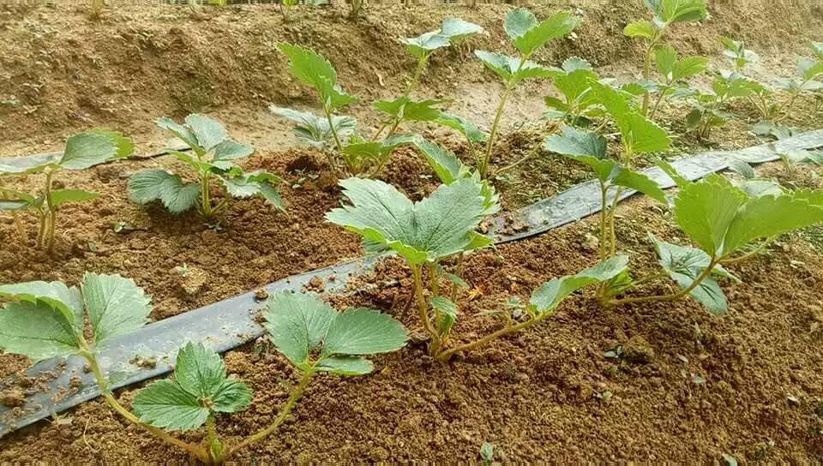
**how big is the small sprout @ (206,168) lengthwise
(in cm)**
15.6 cm

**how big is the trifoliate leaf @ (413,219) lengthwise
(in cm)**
13.1 cm

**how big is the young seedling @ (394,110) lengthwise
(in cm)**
24.5 cm

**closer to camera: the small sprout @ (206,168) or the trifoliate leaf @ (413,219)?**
the trifoliate leaf

